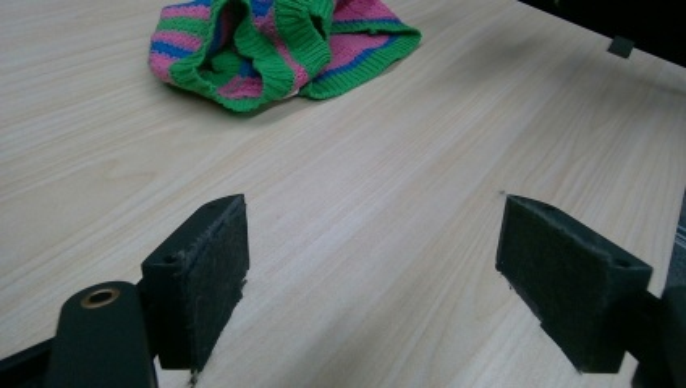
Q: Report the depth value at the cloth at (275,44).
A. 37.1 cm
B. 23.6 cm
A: B
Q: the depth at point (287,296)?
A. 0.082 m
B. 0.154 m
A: B
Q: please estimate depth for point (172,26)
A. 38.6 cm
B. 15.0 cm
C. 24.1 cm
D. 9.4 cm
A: C
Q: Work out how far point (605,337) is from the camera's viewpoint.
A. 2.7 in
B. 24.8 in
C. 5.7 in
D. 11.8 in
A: A
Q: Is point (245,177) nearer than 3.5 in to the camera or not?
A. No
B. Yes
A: A
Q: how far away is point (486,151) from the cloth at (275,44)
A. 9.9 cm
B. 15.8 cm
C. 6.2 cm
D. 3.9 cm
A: B
